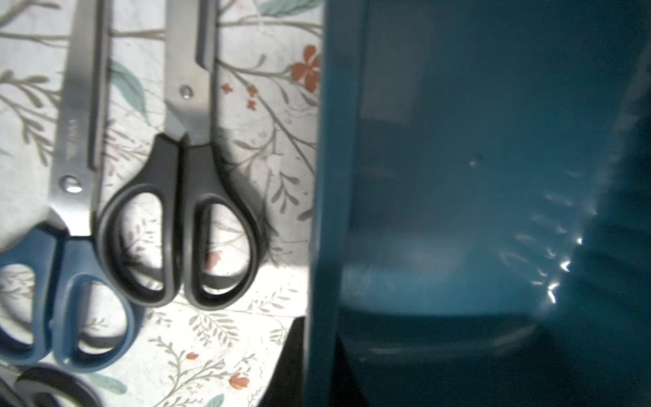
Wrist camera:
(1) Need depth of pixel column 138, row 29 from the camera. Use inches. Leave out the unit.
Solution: 3.3
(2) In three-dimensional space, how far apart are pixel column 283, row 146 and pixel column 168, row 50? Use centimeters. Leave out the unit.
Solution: 5.4
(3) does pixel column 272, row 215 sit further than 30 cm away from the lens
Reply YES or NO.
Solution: NO
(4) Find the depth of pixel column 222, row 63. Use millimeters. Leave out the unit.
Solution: 90
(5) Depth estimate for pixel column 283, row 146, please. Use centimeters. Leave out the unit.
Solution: 10.1
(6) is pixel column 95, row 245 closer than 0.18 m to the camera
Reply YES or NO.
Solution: YES
